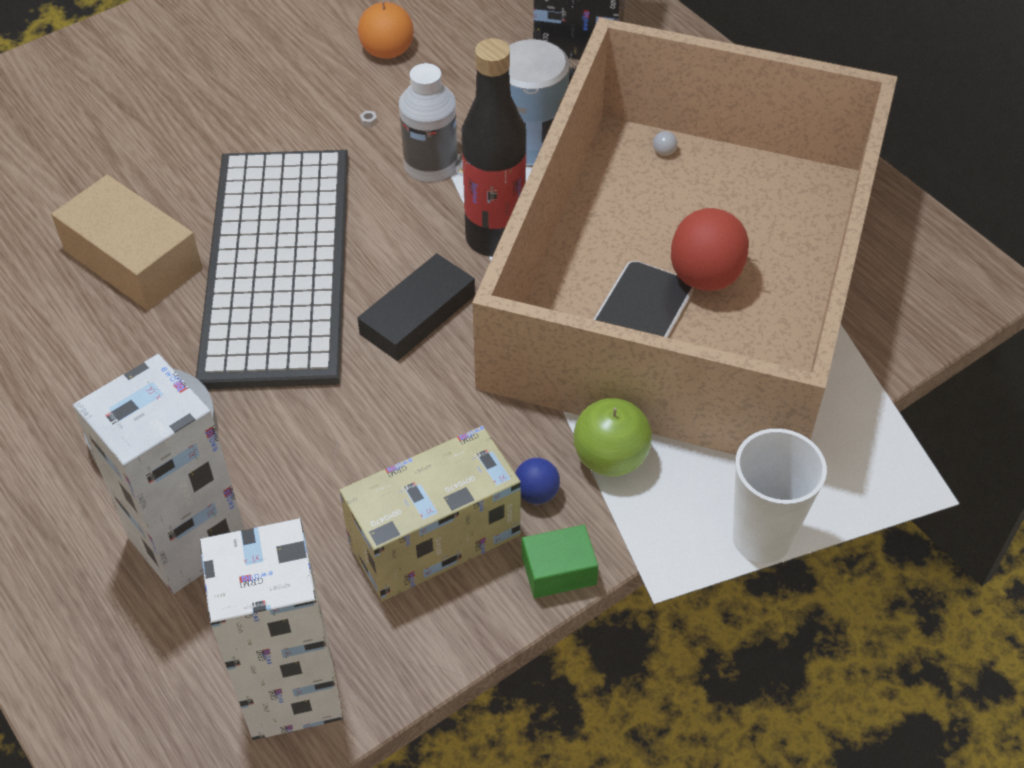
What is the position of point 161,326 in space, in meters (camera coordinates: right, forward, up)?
(-0.332, 1.328, 0.054)

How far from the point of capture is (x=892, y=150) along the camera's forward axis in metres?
1.698

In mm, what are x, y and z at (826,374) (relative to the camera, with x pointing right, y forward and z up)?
(255, 1138, 8)

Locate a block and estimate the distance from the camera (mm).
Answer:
(559,561), 1134 mm

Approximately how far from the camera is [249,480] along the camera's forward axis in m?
1.221

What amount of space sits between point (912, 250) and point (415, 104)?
0.511 meters

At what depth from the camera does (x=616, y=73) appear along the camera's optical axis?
1.451 m

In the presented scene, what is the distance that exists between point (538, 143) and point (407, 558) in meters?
0.508

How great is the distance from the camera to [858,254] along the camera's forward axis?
1.384 metres

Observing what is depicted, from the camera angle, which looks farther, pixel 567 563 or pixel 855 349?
pixel 855 349

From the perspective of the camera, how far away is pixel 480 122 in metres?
1.259

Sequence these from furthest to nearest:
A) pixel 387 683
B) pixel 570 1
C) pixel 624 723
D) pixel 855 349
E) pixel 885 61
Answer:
pixel 624 723 → pixel 885 61 → pixel 570 1 → pixel 855 349 → pixel 387 683

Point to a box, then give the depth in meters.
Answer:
(127, 241), 1.323 meters

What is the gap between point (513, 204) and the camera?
1332 mm

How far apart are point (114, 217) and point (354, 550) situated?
0.426 m

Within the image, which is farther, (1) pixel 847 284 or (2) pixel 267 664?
(1) pixel 847 284

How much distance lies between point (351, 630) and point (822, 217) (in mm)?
637

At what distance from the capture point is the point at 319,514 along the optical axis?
1.200 meters

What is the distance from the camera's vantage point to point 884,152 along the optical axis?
1711 mm
